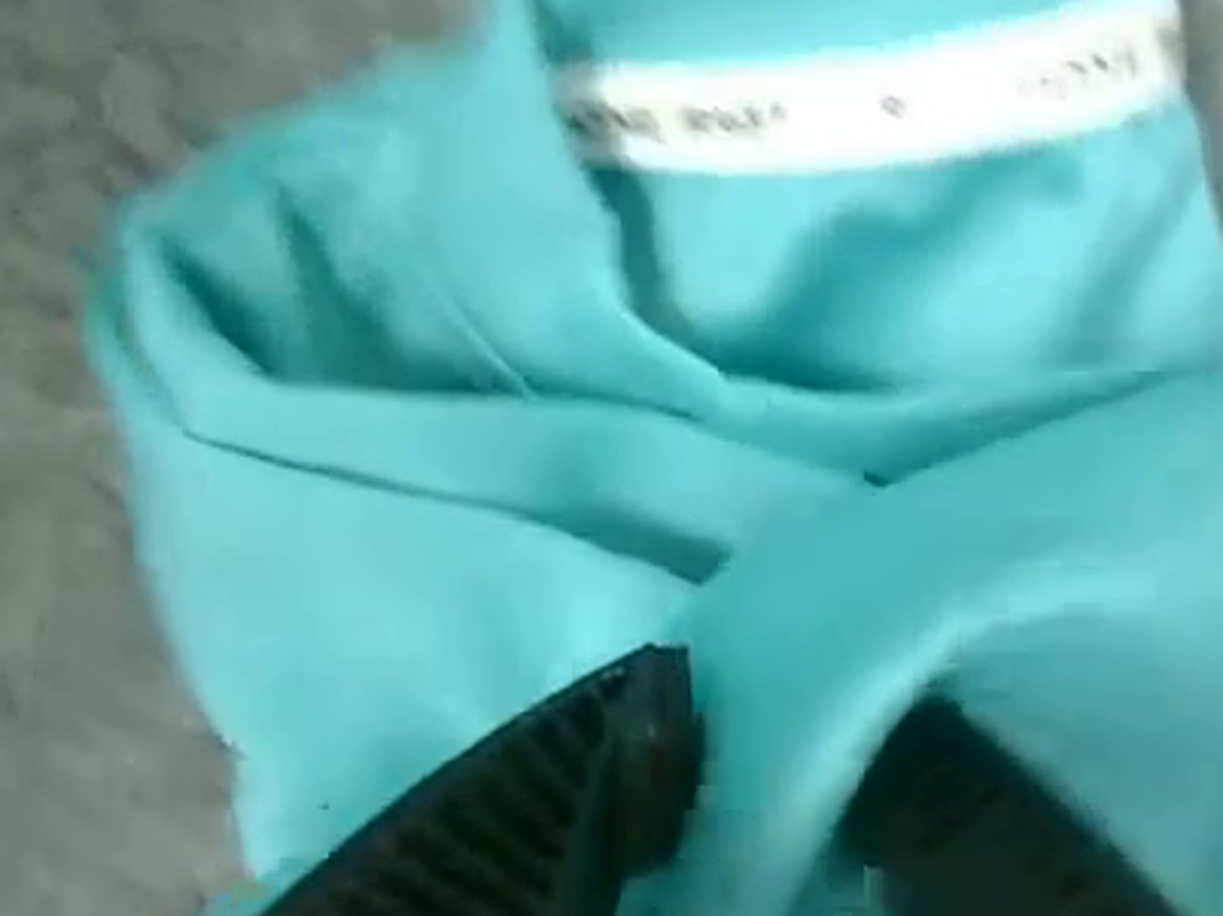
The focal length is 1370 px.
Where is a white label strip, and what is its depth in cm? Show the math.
Location: (859, 101)
Edge pixels: (571, 140), (1182, 47)
Apparent size = sqrt((1182 - 571)**2 + (140 - 47)**2) = 618 px
True size ~ 6.7 cm
Depth = focal length * true size / apparent size = 1370 * 6.7 / 618 = 14.9 cm
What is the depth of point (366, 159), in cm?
14.6
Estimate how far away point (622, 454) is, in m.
0.15
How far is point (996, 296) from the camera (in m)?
0.15
